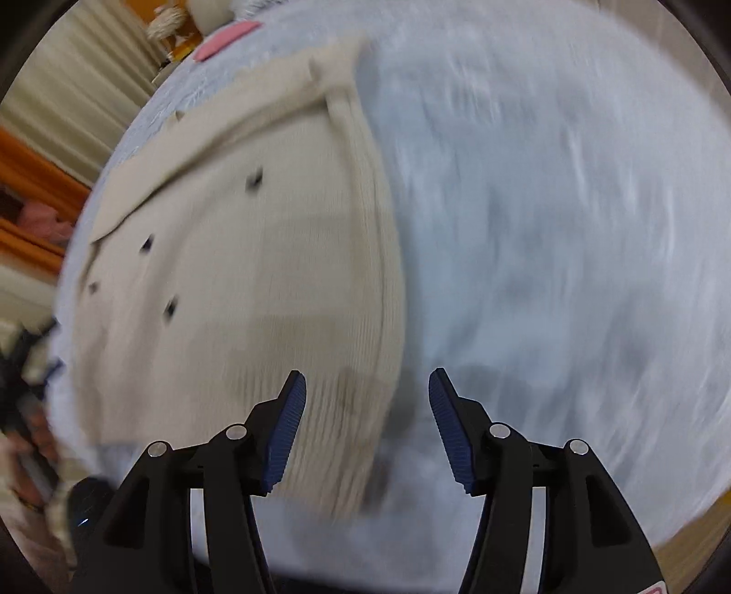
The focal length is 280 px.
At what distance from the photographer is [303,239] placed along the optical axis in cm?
17.6

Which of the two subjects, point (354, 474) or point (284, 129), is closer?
point (354, 474)

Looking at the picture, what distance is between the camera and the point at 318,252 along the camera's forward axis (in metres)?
0.170

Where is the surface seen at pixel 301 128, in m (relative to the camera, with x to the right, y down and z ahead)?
(-0.060, -0.163, 0.215)

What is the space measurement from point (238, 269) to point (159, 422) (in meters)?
0.153

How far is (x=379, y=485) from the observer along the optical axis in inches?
5.26

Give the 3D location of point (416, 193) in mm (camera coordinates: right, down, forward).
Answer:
(33, -75, 176)

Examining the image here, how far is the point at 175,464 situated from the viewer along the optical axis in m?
0.061

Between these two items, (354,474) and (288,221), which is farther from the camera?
(288,221)

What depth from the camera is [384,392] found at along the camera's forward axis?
0.136 metres

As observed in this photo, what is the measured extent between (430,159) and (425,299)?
105 mm

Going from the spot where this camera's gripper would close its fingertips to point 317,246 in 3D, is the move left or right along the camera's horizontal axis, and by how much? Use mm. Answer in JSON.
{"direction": "left", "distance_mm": 32}

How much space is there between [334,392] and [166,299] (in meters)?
0.180

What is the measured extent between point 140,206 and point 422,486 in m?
0.440

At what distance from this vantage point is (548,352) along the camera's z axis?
0.130 m

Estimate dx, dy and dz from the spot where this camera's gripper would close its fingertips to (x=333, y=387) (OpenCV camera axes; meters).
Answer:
(-0.019, 0.005, 0.015)

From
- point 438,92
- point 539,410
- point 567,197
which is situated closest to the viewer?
point 539,410

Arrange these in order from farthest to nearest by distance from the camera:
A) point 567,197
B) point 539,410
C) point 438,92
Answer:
point 438,92, point 567,197, point 539,410

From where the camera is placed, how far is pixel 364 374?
14.0cm

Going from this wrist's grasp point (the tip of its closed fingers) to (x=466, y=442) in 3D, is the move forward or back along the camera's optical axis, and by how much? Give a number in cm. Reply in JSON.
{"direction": "back", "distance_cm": 5.5}

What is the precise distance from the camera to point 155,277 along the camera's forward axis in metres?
0.215

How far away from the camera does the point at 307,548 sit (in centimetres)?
12.8

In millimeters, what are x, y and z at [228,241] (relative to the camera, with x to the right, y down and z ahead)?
(-107, -51, 197)

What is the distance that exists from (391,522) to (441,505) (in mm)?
30

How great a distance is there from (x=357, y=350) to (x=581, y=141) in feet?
0.798

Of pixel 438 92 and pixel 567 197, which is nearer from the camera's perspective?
pixel 567 197

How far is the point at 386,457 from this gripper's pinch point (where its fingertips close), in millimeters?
46
